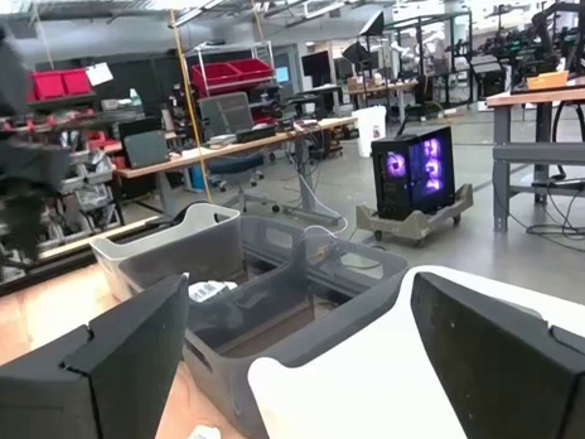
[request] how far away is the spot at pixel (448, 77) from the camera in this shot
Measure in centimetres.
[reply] It's about 458.9 cm away.
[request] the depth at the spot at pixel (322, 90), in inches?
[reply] 155.3 in from the camera.
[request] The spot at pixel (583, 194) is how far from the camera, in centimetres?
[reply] That's 218.4 cm.
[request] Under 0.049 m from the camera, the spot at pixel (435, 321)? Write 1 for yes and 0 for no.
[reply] 0
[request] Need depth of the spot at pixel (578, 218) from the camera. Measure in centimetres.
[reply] That's 243.4 cm.
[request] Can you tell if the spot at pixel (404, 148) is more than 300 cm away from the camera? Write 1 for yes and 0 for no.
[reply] 0
